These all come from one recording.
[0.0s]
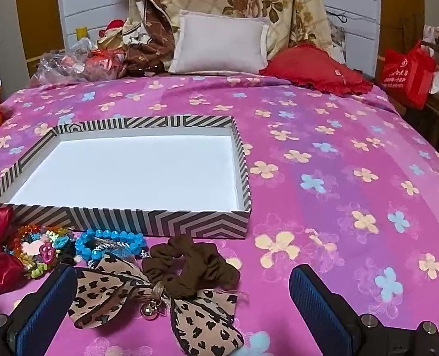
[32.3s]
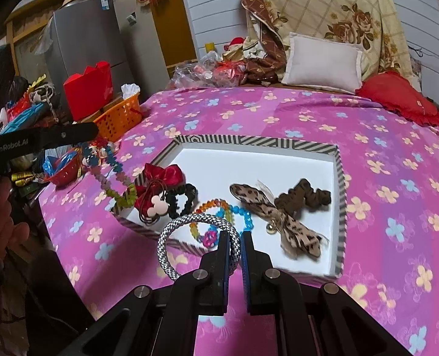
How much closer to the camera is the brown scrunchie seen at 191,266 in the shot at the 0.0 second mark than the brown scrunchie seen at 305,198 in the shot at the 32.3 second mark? 5.5 cm
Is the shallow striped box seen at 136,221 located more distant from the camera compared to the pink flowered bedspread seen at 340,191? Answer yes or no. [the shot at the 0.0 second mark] no
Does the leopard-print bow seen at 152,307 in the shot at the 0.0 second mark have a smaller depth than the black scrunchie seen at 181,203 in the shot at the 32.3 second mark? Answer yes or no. yes
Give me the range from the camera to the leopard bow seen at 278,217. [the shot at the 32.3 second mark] 22.0 cm
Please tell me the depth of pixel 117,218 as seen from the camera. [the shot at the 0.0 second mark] 22.3 cm
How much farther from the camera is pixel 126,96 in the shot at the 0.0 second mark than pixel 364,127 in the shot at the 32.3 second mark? 26.3 cm
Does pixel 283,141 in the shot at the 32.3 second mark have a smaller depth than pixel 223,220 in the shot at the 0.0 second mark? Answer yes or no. no
